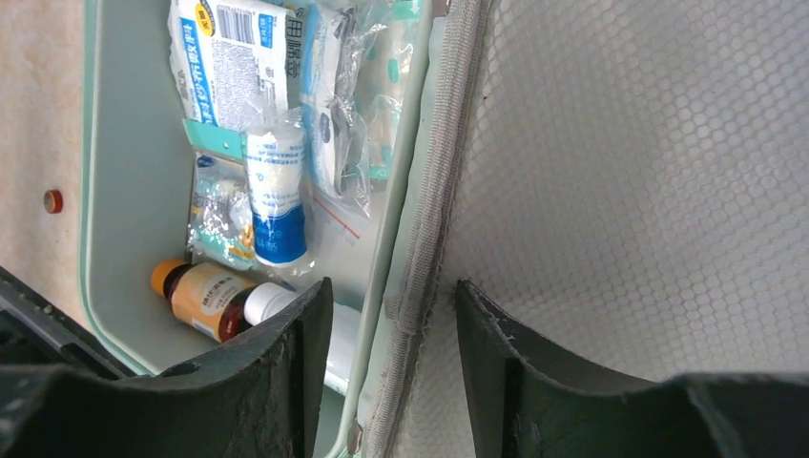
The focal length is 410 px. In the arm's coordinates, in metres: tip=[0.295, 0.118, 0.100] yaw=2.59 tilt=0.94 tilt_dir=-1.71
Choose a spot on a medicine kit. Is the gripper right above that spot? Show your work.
Medicine kit: at (501, 161)
Where the gripper would land: (393, 288)
Gap right in the image ~ 0.040 m
Gap up in the image ~ 0.043 m
Image right, in the arm's axes = (cos(yaw), sin(yaw)) = (cos(2.59), sin(2.59)) = (-0.852, 0.524)
Image up, in the arm's axes = (-sin(yaw), cos(yaw)) = (-0.524, -0.852)
Move = gap right * image right + gap up * image up = 0.040 * (-0.852, 0.524) + 0.043 * (-0.524, -0.852) = (-0.057, -0.016) m
Target = tip + move = (0.295, 0.118) + (-0.057, -0.016) = (0.238, 0.102) m
Length of the move = sqrt((-0.057)**2 + (-0.016)**2) = 0.059 m
Lined up (within 0.02 m)? 0.059 >= 0.02, so no
